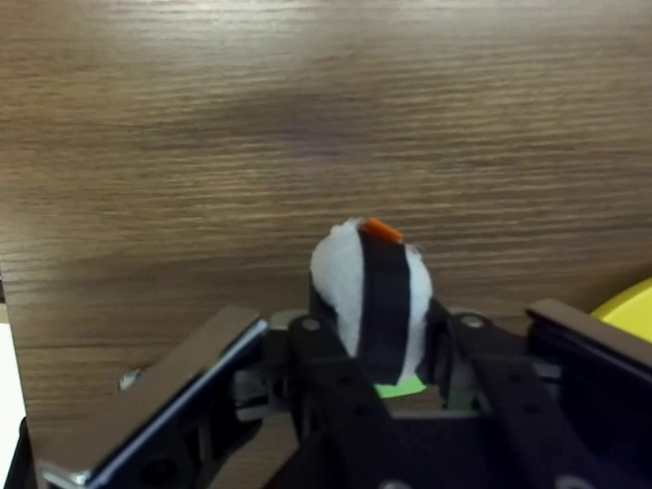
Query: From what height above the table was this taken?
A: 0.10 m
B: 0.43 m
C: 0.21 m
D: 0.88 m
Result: C
